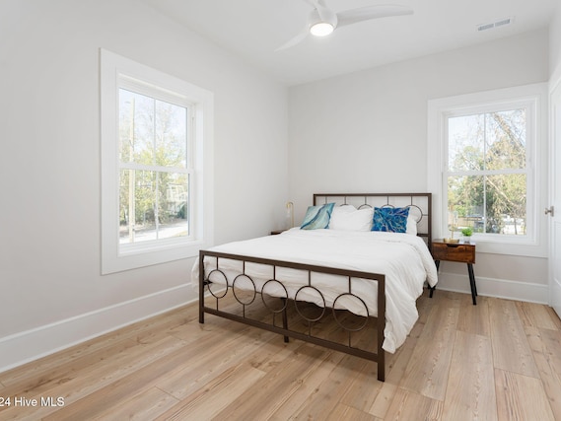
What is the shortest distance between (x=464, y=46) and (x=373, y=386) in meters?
3.64

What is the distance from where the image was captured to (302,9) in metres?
2.83

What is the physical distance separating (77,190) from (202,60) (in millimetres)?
1896

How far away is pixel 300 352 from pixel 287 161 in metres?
3.16

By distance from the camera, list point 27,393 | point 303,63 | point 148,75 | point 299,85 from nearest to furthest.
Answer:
point 27,393
point 148,75
point 303,63
point 299,85

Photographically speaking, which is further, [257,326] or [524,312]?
[524,312]

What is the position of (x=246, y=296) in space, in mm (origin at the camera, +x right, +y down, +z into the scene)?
(-363, 937, 3421)

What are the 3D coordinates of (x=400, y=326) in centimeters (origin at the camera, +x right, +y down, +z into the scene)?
(71, 69, 183)

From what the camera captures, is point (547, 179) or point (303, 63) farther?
point (303, 63)

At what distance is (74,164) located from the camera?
2382 mm

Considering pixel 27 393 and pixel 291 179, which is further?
pixel 291 179

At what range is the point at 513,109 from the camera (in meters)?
3.33

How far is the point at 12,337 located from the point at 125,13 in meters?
2.59

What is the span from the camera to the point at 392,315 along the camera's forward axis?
70.9 inches

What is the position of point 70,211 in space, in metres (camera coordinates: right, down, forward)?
(-1.56, 0.01, 2.37)

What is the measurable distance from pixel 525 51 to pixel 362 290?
10.4 ft

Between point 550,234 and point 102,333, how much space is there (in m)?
4.14

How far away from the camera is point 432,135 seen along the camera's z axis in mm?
3638

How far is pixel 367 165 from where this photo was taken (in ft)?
13.4

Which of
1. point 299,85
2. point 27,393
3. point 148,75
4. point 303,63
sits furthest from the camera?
point 299,85

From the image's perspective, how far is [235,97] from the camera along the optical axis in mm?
3845

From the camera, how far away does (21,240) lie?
2.12m

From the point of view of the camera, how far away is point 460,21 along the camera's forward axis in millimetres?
2956
